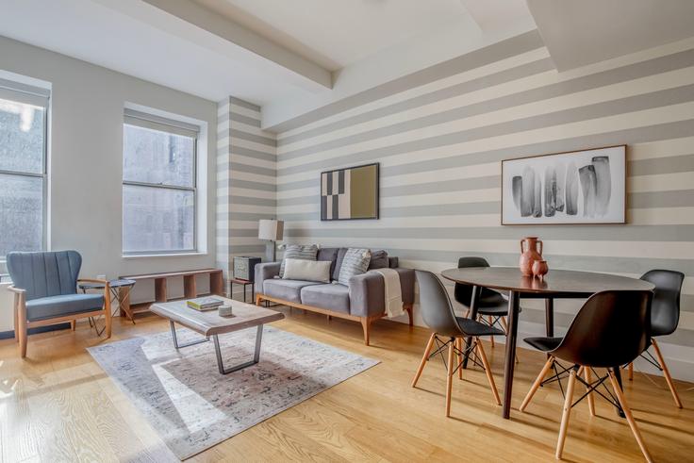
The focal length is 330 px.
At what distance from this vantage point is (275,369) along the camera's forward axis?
270cm

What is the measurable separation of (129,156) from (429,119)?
13.4 feet

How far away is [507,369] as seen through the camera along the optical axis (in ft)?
6.42

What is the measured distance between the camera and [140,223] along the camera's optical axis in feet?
15.7

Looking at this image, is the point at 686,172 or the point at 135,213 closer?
the point at 686,172

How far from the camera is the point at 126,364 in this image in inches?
109

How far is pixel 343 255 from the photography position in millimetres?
4336

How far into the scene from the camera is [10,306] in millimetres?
3492

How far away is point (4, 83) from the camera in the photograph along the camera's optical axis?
370 centimetres

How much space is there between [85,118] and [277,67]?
2.46 metres

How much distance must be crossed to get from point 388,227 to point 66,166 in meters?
3.91

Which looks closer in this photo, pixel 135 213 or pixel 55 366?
pixel 55 366

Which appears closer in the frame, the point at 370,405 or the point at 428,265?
the point at 370,405

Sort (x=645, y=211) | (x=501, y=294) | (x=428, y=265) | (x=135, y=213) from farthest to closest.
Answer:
(x=135, y=213)
(x=428, y=265)
(x=501, y=294)
(x=645, y=211)

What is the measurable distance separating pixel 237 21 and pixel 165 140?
2.48m

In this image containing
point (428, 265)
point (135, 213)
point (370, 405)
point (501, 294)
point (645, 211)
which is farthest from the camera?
point (135, 213)

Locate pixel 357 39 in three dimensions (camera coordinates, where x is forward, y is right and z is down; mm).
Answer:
(3707, 121, -2142)

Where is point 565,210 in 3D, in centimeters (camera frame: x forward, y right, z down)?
(292, 192, -18)

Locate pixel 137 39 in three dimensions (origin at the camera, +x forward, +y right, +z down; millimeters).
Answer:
(3578, -2255, -2067)

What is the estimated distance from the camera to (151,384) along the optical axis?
2416 millimetres

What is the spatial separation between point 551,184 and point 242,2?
3.27 metres

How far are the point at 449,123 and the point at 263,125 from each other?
10.4 feet

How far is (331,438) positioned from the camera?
1.80 meters
